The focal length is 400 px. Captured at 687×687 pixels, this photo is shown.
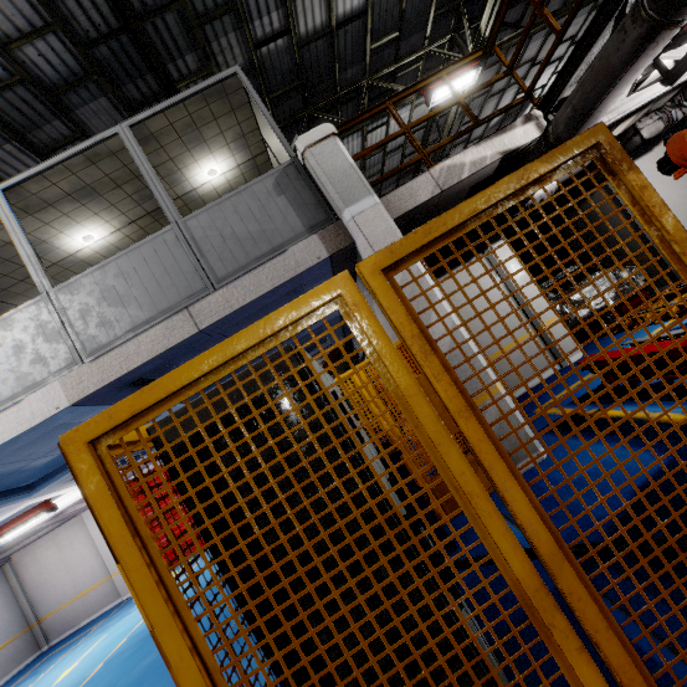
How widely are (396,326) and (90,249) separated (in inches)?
345

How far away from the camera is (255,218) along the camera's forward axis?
5.81 metres

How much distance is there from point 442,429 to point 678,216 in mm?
11895

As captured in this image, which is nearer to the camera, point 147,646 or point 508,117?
point 147,646

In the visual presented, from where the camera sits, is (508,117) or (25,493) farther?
(508,117)

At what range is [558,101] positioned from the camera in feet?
18.1

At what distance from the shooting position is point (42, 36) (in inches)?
250

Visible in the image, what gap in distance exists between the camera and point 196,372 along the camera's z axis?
1.21 metres

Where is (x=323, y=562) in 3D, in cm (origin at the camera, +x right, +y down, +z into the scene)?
(-6, 75, 139)

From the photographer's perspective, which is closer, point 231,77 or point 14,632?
point 231,77

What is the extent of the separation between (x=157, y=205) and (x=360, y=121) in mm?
4421

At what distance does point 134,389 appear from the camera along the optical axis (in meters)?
6.34

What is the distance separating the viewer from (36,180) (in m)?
6.13

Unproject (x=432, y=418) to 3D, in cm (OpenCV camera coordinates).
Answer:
(27, 22, 117)

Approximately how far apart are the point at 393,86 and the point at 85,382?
1032 centimetres

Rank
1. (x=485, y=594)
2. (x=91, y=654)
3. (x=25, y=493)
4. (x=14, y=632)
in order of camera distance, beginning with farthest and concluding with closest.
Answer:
(x=14, y=632) → (x=91, y=654) → (x=25, y=493) → (x=485, y=594)

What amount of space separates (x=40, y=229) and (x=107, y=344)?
10.1ft

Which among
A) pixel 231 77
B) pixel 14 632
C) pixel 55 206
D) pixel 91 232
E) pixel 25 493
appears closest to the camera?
pixel 231 77

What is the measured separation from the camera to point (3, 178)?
26.7 feet

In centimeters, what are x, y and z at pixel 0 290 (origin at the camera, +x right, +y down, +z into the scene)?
(-643, -102, 782)

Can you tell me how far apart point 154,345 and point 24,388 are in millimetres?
1792

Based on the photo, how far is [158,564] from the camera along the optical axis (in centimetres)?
116

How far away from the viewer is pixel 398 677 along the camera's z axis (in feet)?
4.37
